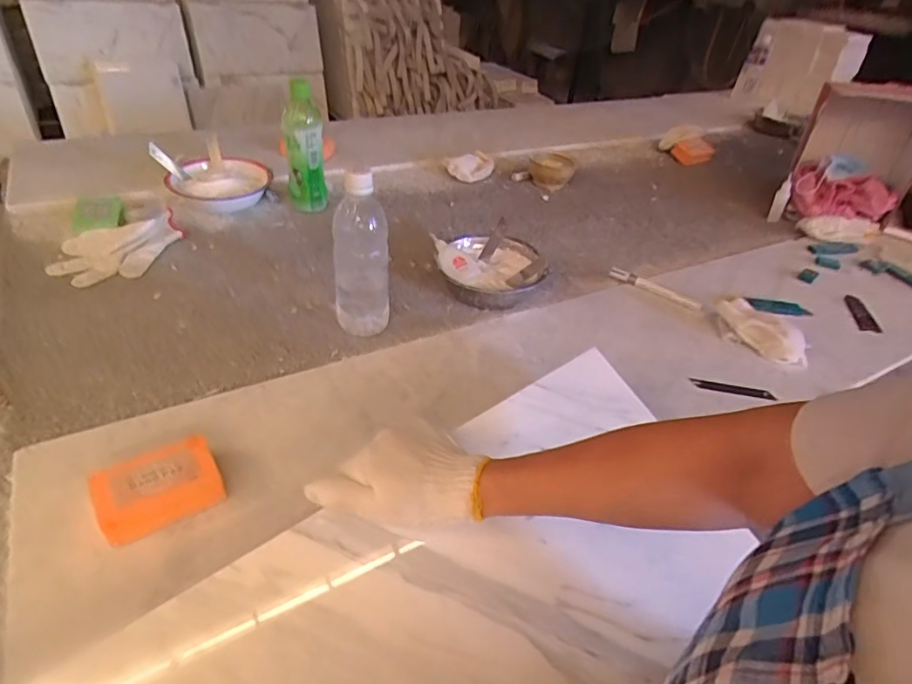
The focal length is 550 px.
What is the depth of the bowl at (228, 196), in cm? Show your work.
Endpoints: (163, 179), (273, 179)
Physical size ≈ 19.4 cm
Apparent size = 273 − 163 = 110 px
Distance from the camera = focal length × physical size ÷ apparent size = 550 × 19.4 ÷ 110 = 97.0 cm
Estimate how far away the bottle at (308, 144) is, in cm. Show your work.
Endpoints: (298, 77), (309, 212)
Physical size ≈ 22.3 cm
Apparent size = √((309 − 298)² + (212 − 77)²) = 135 px
Distance from the camera = focal length × physical size ÷ apparent size = 550 × 22.3 ÷ 135 = 90.9 cm
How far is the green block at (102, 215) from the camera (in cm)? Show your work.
Endpoints: (71, 217), (124, 208)
Physical size ≈ 8.2 cm
Apparent size = √((124 − 71)² + (217 − 208)²) = 54 px
Distance from the camera = focal length × physical size ÷ apparent size = 550 × 8.2 ÷ 54 = 83.5 cm
